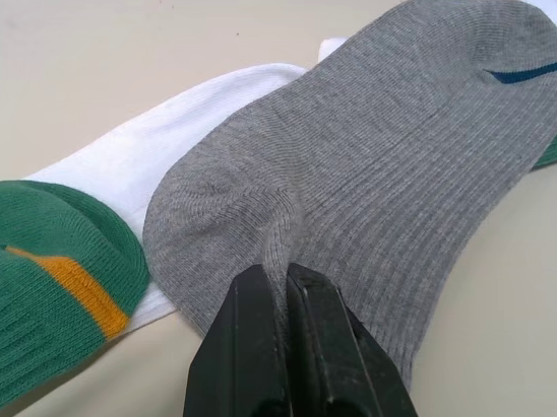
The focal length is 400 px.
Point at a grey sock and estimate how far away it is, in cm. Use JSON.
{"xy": [359, 175], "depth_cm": 12.1}
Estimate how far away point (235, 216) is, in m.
0.108
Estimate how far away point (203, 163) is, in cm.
11.8
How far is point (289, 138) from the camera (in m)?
0.125
